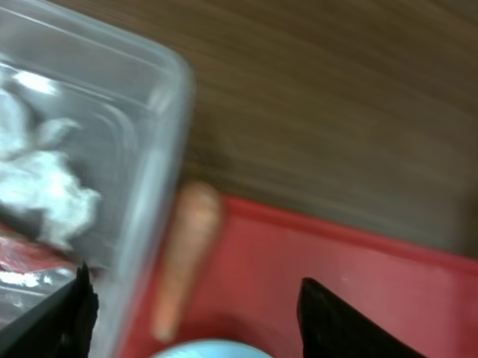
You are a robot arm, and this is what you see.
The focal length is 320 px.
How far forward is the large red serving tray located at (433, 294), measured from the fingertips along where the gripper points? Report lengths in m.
around 0.169 m
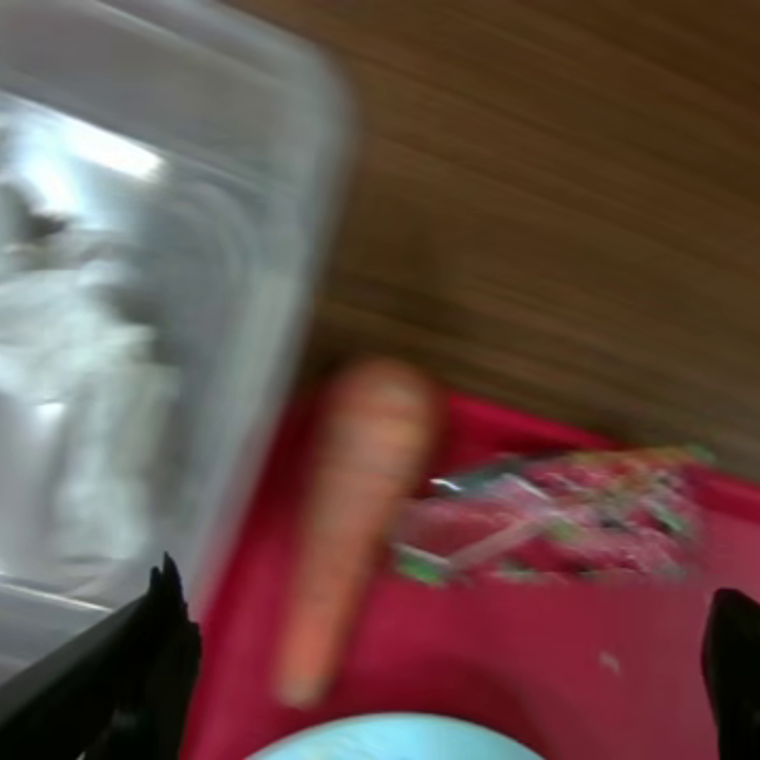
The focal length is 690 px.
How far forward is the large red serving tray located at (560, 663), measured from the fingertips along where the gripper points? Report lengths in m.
around 0.127 m
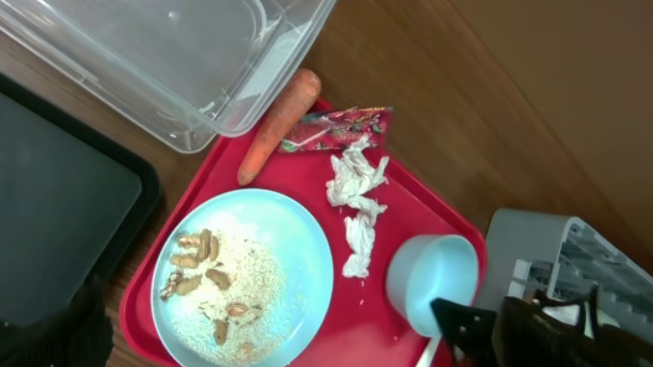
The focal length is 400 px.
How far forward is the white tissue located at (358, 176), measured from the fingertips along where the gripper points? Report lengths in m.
around 0.332 m
